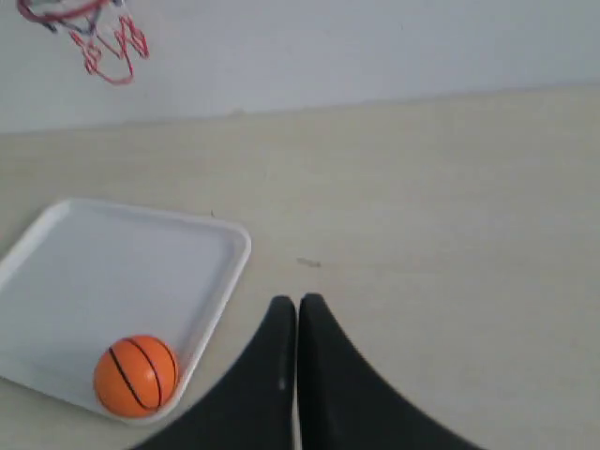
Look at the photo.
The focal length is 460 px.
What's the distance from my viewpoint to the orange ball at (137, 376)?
approximately 32.1cm

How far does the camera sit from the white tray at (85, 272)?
approximately 46.9cm

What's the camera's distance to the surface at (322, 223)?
approximately 45.3cm

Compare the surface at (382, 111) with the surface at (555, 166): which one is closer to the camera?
the surface at (555, 166)

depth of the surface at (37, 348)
approximately 41.9cm

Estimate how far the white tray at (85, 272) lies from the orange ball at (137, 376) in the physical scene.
approximately 18.8cm

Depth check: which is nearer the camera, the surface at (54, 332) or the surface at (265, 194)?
the surface at (54, 332)

